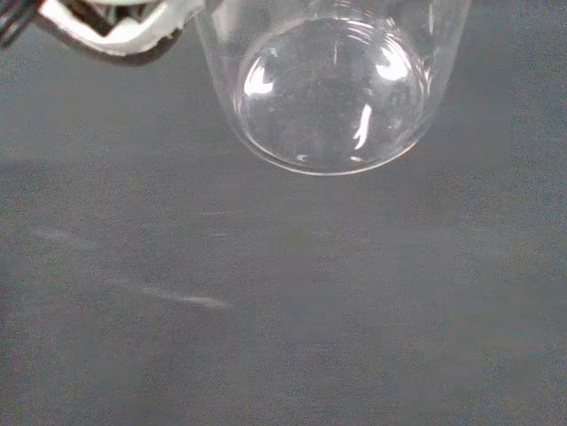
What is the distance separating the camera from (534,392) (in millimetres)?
231

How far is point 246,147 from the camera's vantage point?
32.8 centimetres
